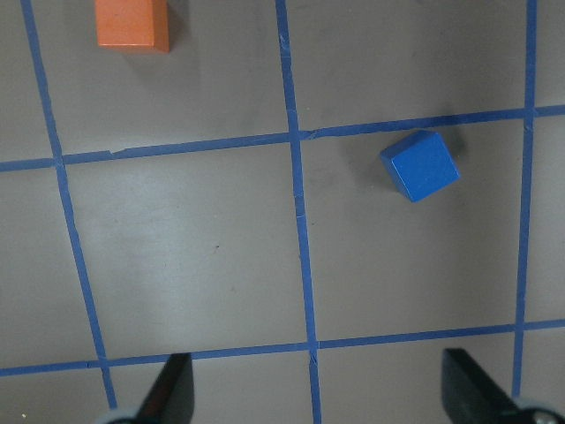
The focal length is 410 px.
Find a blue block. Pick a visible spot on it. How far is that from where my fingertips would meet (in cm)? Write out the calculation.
Where the fingertips would meet: at (314, 359), depth ≈ 16.0 cm
Blue block: at (420, 167), depth ≈ 37.3 cm
Ahead = object depth - fingertip depth = 37.3 - 16.0 = 21.3 cm
Right of the fingertips ≈ 11.2 cm
Down from the fingertips ≈ -9.8 cm
Total distance = √(ahead² + right² + down²) = √(21.3² + 11.2² + (-9.8)²) = 26.0 cm
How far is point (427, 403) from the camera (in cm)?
49.1
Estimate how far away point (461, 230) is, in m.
0.440
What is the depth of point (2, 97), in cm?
41.0
